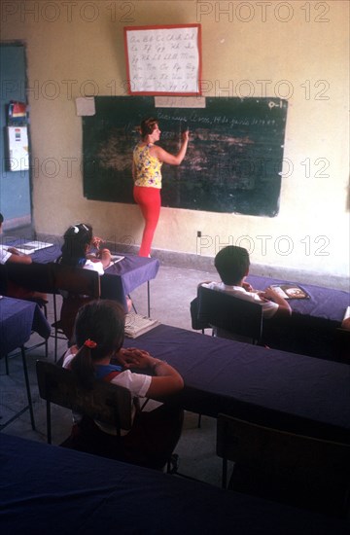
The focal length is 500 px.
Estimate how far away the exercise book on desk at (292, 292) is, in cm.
309.8
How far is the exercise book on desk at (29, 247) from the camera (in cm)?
397.3
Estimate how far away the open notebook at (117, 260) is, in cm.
382.6
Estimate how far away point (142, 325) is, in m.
2.502
